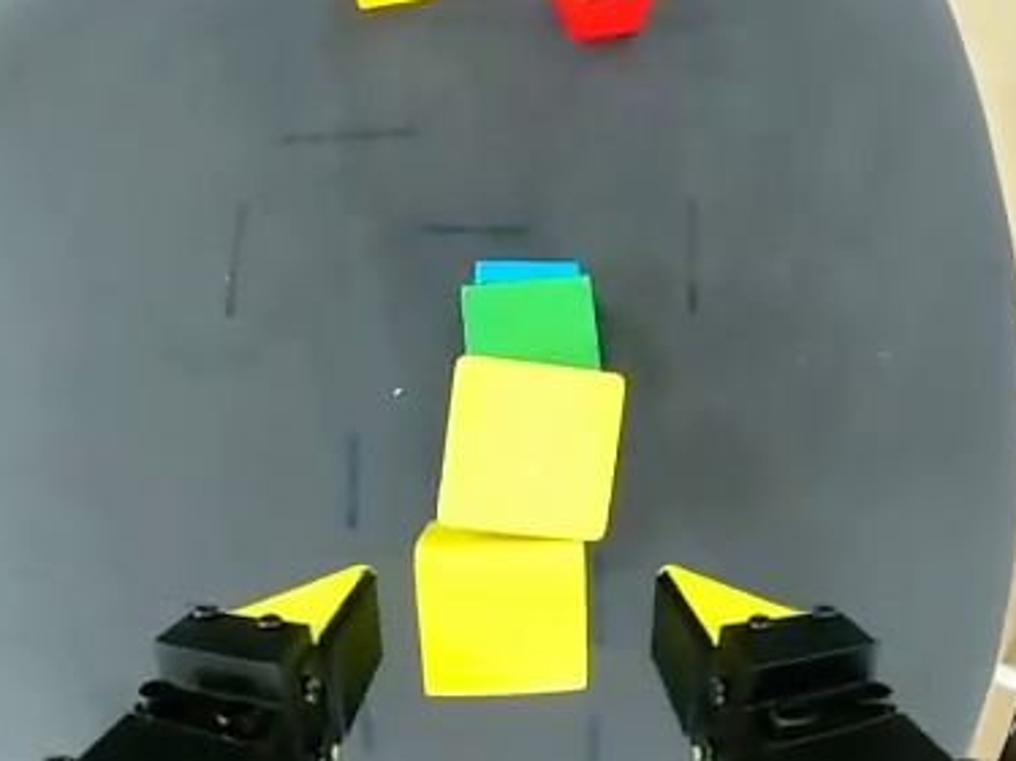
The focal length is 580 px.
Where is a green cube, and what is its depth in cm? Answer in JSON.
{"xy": [522, 319], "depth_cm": 13.0}
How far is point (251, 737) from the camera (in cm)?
5.7
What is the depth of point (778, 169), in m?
0.201
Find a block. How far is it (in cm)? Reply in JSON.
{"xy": [533, 430], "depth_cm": 9.8}
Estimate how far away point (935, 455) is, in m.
0.198
